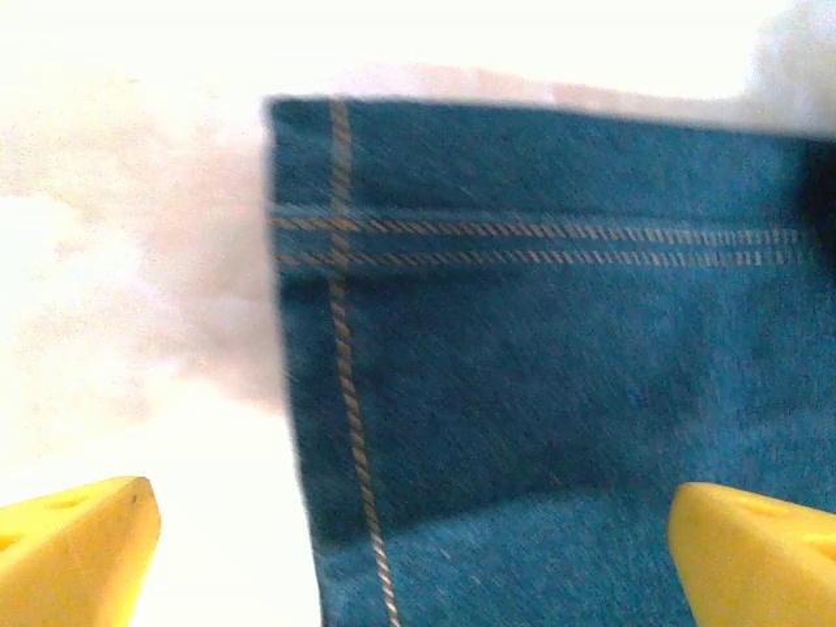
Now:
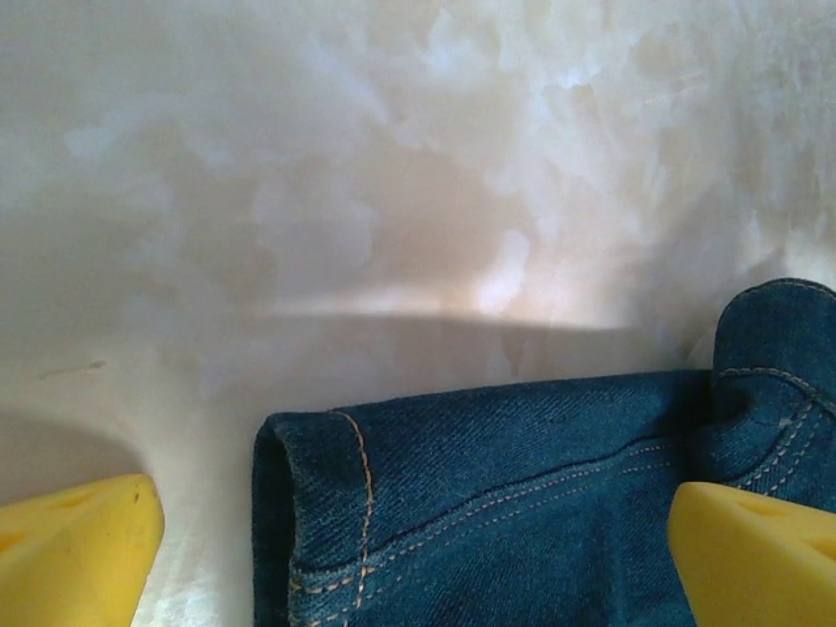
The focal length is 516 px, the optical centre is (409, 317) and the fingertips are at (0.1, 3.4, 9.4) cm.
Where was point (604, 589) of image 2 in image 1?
[700, 375]
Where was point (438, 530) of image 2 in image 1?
[441, 223]
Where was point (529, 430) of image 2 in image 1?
[558, 147]
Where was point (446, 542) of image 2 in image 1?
[457, 246]
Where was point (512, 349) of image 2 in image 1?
[566, 100]
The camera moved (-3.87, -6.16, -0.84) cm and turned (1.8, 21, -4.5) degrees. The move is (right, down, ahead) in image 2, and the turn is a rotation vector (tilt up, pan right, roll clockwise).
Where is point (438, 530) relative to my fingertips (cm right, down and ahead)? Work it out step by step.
In image 1: (441, 223)
Lens distortion: small
Without the rotation = (441, 223) rotated by (-1.8, -21, 4.5) degrees = (254, 231)
Disparity in y = 231 - 530 = -299 px
Pixels from centre = 231 - 317 = -86 px
Depth = (focal length * move down - pixels from centre * move ahead) / disparity = (516 * (-6.16) - (-86) * (-0.84)) / (-299) = (-3178.56 - 72.24) / (-299) = -3250.8 / (-299) = 10.9 cm
Right of the camera = (x - centre x) * depth / focal length = (438 - 409) * 10.9 / 516 = 0.6 cm
Down from the camera = (y - centre y) * depth / focal length = (530 - 317) * 10.9 / 516 = 4.5 cm
From the fingertips = (right, down, depth) - fingertips = (0.6, 4.5, 10.9) - (0.1, 3.4, 9.4) = (0.5, 1.1, 1.5) cm
Between the fingers? maybe
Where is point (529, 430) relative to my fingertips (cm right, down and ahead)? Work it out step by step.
In image 1: (558, 147)
Lens distortion: small
Without the rotation = (558, 147) rotated by (-1.8, -21, 4.5) degrees = (376, 176)
Disparity in y = 176 - 430 = -254 px
Pixels from centre = 176 - 317 = -141 px
Depth = (focal length * move down - pixels from centre * move ahead) / disparity = (516 * (-6.16) - (-141) * (-0.84)) / (-254) = (-3178.56 - 118.44) / (-254) = -3297 / (-254) = 13.0 cm
Right of the camera = (x - centre x) * depth / focal length = (529 - 409) * 13.0 / 516 = 3.0 cm
Down from the camera = (y - centre y) * depth / focal length = (430 - 317) * 13.0 / 516 = 2.8 cm
From the fingertips = (right, down, depth) - fingertips = (3.0, 2.8, 13.0) - (0.1, 3.4, 9.4) = (2.9, -0.6, 3.6) cm
Between the fingers? no
